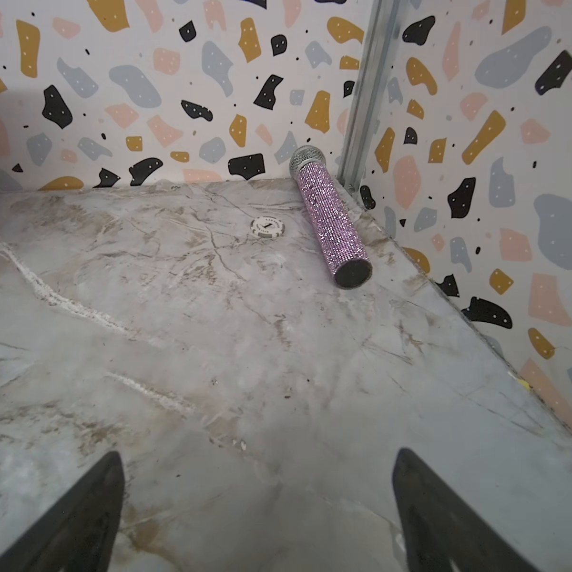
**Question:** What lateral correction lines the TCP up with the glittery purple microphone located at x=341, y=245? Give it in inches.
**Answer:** The arm's lateral step to align the jaws with the glittery purple microphone located at x=341, y=245 is 2.9 in to the right.

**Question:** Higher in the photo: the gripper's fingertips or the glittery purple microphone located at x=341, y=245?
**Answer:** The glittery purple microphone located at x=341, y=245 is higher in the photo.

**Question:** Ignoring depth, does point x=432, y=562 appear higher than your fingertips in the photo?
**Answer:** No.

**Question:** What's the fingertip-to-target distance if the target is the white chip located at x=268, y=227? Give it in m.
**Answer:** The distance from the fingertips to the white chip located at x=268, y=227 is 0.297 m.

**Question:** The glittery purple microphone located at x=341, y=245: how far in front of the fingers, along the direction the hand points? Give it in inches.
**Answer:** The glittery purple microphone located at x=341, y=245 lies ahead of the gripper tips, along the gripper axis, by 8.6 in.

